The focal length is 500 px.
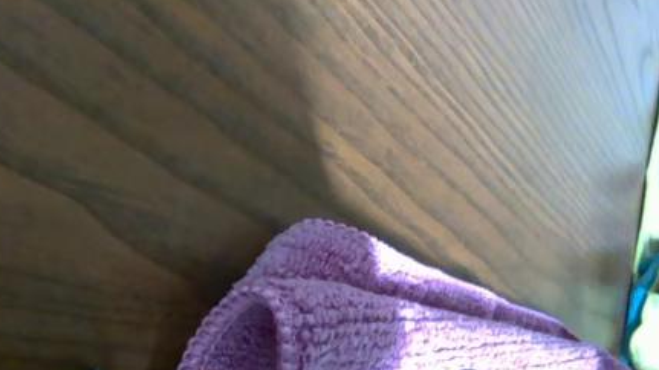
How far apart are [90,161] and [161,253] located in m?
0.024

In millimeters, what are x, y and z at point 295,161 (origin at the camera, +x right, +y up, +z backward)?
(-9, 6, -132)

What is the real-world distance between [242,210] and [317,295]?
0.109 feet

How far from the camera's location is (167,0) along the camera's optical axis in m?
0.101

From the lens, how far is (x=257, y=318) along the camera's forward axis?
3.77 inches

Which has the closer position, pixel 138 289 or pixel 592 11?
pixel 138 289

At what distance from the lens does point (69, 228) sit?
8.6 cm

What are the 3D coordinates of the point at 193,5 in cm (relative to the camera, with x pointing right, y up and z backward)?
(-2.9, 3.8, -10.6)

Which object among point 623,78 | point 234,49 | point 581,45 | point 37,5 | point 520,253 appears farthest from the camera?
point 623,78

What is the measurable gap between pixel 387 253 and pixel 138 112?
0.074 m

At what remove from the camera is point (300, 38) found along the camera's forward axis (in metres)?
0.131

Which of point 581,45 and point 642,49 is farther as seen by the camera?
point 642,49

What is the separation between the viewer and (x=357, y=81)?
0.493ft

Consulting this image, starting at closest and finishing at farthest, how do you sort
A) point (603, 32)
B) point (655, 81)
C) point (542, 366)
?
1. point (542, 366)
2. point (603, 32)
3. point (655, 81)

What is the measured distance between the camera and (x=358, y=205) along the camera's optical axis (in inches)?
6.05

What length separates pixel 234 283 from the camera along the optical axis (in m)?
0.117

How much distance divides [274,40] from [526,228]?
18.8cm

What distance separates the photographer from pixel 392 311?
0.375 feet

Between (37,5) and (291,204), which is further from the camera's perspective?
(291,204)

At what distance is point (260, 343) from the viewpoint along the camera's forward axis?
10.2 cm

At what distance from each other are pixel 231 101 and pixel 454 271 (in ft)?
0.419

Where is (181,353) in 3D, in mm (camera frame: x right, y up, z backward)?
(-33, -38, -106)

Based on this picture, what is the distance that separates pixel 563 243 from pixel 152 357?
0.277m
